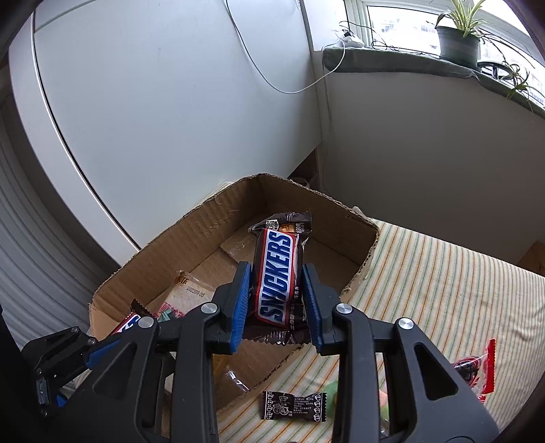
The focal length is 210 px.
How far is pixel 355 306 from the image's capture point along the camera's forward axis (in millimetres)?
173

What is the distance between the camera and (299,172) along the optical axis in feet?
2.51

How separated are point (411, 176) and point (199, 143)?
59.8 cm

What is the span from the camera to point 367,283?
18.6 centimetres

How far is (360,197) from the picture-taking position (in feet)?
2.40

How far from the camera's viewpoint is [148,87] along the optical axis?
0.685ft

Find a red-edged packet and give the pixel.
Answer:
(477, 368)

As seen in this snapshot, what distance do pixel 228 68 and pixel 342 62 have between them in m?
0.35

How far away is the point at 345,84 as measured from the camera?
1.633 ft

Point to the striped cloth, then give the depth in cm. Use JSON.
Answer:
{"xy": [443, 283], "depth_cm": 15.7}

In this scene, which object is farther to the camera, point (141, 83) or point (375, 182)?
point (375, 182)

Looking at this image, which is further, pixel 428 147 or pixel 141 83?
pixel 428 147

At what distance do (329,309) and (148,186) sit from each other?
287 mm

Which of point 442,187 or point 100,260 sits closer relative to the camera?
point 100,260

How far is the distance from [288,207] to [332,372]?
0.18 metres

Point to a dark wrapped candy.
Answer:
[295, 406]

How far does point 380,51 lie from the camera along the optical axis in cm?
36.9

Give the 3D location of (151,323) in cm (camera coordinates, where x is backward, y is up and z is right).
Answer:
(-6.3, -4.2, -4.7)

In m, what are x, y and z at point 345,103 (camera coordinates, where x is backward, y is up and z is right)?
(-0.540, 0.335, 0.215)

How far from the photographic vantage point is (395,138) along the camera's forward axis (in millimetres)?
511
